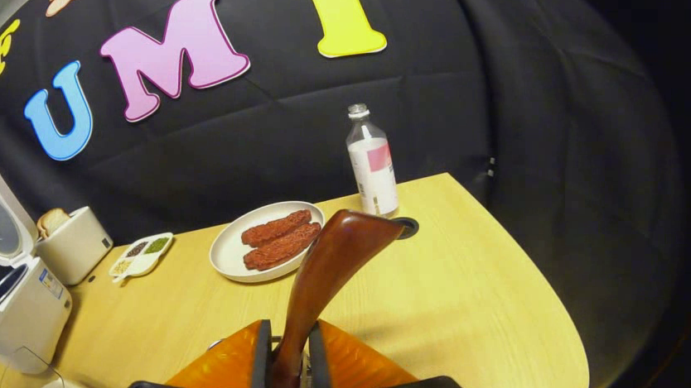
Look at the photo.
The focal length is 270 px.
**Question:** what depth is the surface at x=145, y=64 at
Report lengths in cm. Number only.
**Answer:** 42.9

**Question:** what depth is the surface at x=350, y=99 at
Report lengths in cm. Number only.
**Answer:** 55.4

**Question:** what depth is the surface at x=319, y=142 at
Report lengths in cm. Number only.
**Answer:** 58.7

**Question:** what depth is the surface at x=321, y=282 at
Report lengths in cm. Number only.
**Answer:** 10.7

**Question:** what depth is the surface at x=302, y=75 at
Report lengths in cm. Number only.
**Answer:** 51.6

